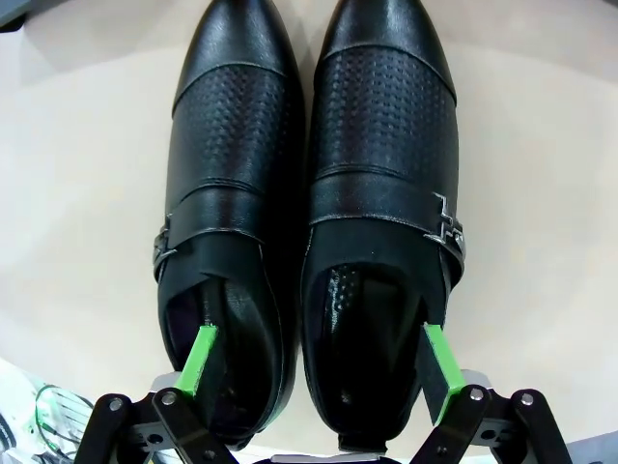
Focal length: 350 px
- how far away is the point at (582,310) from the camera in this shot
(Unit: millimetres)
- About 218 millimetres.
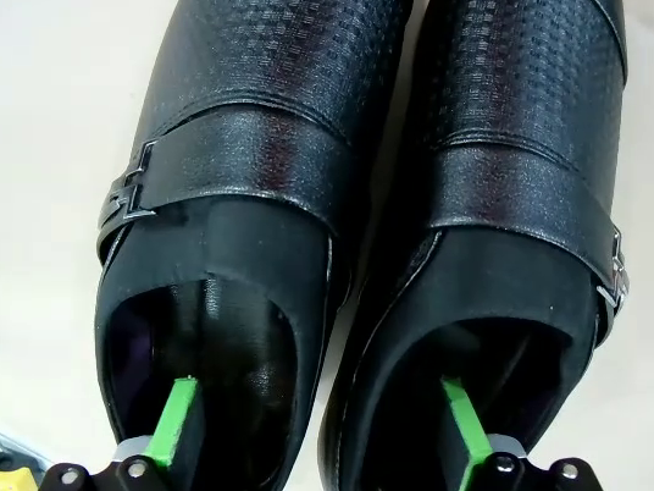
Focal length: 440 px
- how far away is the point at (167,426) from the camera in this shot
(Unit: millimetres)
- About 109 millimetres.
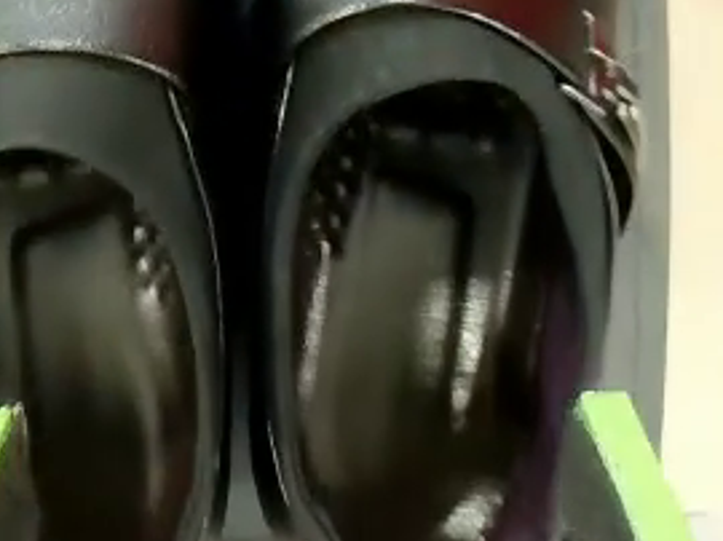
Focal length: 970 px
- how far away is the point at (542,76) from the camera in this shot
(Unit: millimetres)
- About 153 millimetres.
